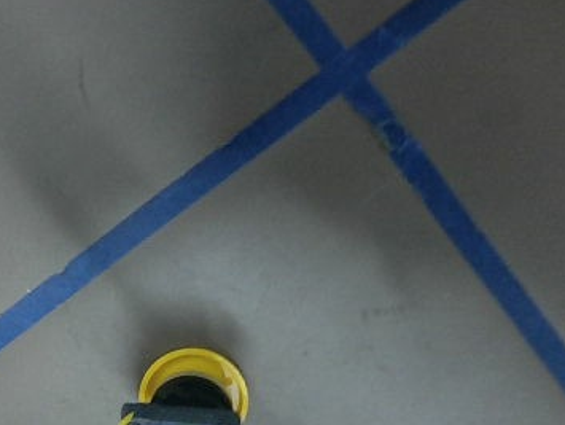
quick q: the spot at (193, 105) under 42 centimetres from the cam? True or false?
true
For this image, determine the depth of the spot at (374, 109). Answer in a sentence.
From the viewpoint of this photo, the spot at (374, 109) is 25.0 centimetres away.
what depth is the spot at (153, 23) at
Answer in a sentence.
The spot at (153, 23) sits 24.1 centimetres from the camera.
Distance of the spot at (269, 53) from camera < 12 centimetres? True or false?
false
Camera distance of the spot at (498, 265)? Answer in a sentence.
The distance from the camera to the spot at (498, 265) is 26.1 centimetres.
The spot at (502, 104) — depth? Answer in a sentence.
Measured from the camera, the spot at (502, 104) is 25.2 centimetres away.
